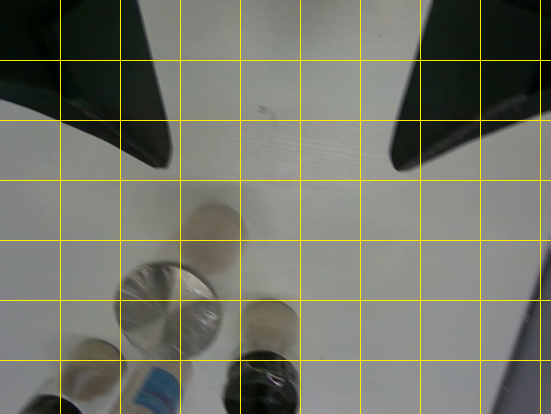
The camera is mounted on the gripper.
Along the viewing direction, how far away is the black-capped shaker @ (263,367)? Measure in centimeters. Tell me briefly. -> Maybe 29.1 centimetres.
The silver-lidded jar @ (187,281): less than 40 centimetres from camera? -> yes
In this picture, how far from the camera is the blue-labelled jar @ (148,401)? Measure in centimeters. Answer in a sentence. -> It's roughly 33.7 centimetres from the lens.
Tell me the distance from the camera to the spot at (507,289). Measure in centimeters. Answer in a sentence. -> The camera is 37.0 centimetres from the spot at (507,289).
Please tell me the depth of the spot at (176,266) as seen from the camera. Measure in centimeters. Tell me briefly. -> Depth: 21.9 centimetres.
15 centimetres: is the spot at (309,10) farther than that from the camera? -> yes
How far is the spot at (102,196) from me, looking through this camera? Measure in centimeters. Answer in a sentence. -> Its depth is about 36.8 centimetres.
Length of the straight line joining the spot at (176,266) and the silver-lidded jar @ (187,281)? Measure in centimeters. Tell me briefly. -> 1.1 centimetres
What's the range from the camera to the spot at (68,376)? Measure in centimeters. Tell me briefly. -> 36.4 centimetres from the camera.
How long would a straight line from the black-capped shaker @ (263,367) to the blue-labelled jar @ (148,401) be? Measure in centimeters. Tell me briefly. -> 12.7 centimetres
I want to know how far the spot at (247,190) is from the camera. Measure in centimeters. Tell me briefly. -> Approximately 35.8 centimetres.
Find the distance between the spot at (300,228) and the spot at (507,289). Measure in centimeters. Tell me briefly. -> Straight line: 21.3 centimetres.
